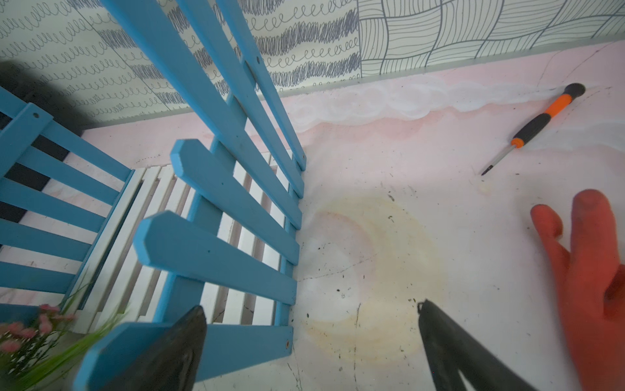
Q: how far left or right do the fingers have to go to be in line with the orange screwdriver
(Unit: cm) Tell me briefly.
A: 23.6 centimeters to the right or so.
Q: After a 37 centimeters push forward along its pointing axis, is the end effector still shy of the orange screwdriver? Reply YES or NO.
A: NO
Q: For the gripper to line up with the orange screwdriver, what vertical move in the tool frame is needed? (Unit: cm) Tell me briefly.
A: The orange screwdriver is 4.5 centimeters up.
